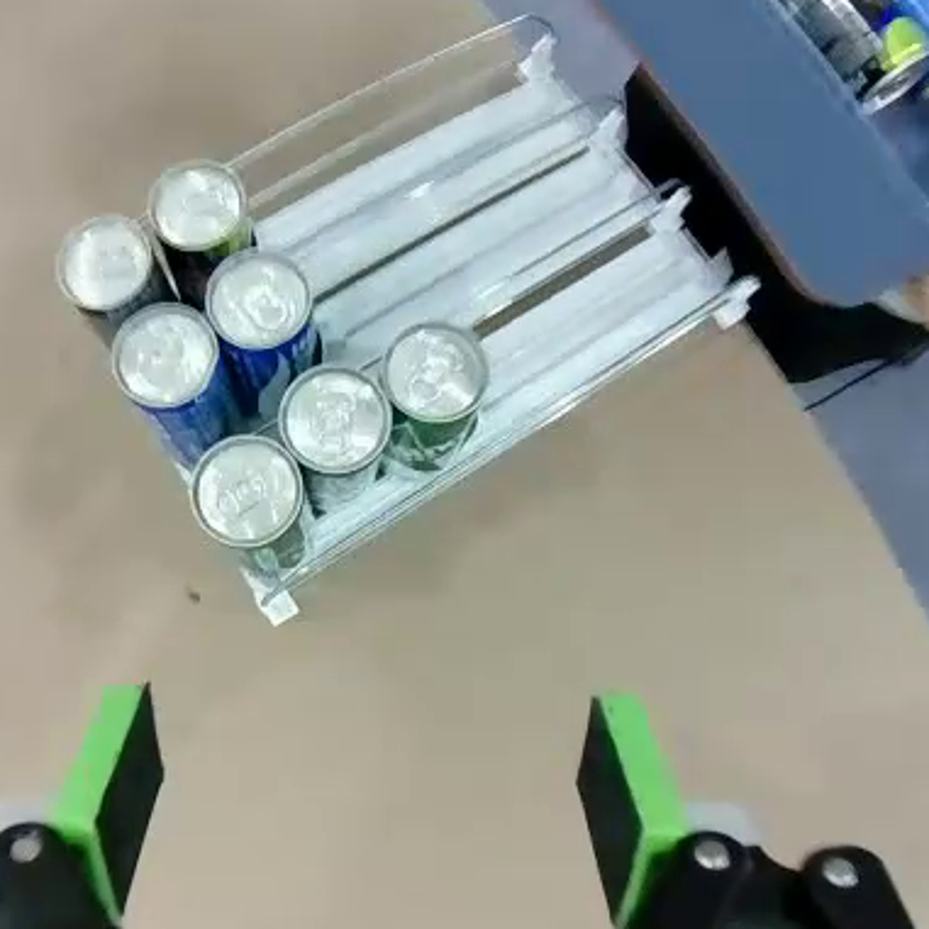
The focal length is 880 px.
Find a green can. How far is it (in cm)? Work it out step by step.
Position in the image: (435, 366)
Endpoints: (391, 397), (481, 397)
Size in the image = 481 - 391 = 90 px
Physical size ≈ 4.2 cm
Distance = focal length * physical size / size in the image = 880 * 4.2 / 90 = 41.1 cm
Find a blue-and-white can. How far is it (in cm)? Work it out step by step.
Position in the image: (262, 298)
Endpoints: (221, 348), (311, 316)
Size in the image = sqrt((311 - 221)^2 + (348 - 316)^2) = 96 px
Physical size ≈ 4.5 cm
Distance = focal length * physical size / size in the image = 880 * 4.5 / 96 = 41.2 cm
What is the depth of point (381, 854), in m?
0.497
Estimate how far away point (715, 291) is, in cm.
56.1
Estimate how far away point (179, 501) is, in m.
0.541
